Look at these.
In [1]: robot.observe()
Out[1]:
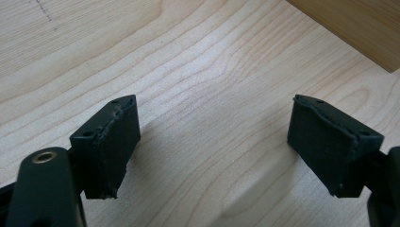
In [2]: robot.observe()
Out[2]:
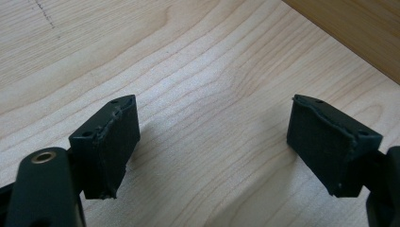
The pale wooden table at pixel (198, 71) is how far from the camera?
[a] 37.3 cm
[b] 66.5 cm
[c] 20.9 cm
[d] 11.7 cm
d
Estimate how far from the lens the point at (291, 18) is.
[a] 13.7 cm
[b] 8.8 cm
a
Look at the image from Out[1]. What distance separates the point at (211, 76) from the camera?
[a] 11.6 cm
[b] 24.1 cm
a
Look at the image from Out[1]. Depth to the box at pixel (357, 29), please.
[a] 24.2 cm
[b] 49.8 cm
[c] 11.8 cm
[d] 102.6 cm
c
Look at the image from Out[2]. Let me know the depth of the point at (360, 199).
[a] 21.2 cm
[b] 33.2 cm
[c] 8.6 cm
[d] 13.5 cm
c
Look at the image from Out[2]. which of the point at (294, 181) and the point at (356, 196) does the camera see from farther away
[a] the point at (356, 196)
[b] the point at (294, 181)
b
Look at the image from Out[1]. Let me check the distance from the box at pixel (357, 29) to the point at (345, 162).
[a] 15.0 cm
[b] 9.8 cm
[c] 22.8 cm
b
